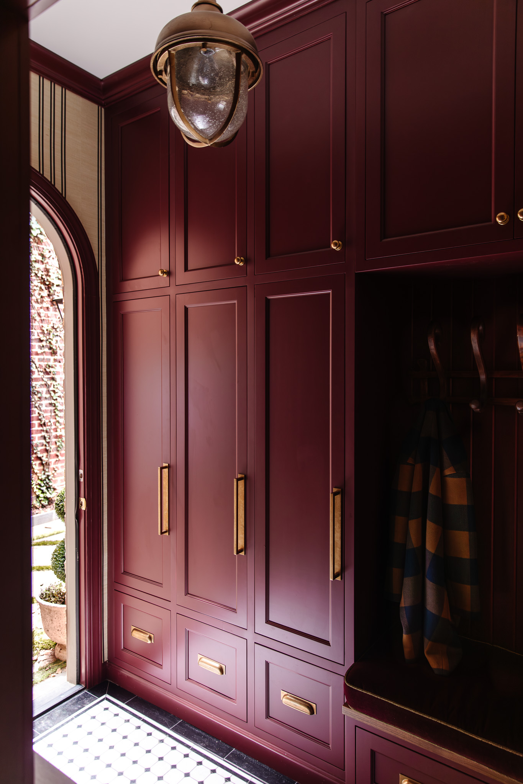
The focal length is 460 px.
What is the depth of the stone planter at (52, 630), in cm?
253.1
